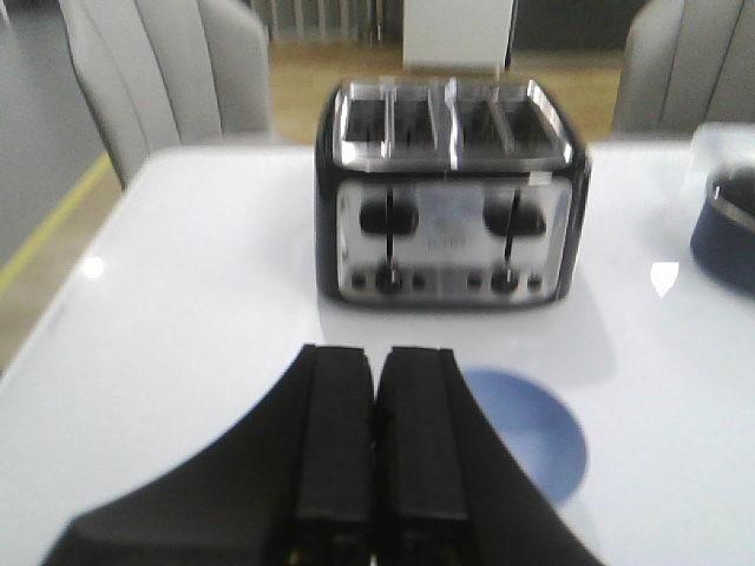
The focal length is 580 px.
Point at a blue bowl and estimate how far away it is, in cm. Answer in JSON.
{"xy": [525, 435], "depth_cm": 47.0}
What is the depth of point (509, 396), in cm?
47.4
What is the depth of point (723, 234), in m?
0.62
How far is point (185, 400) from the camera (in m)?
0.52
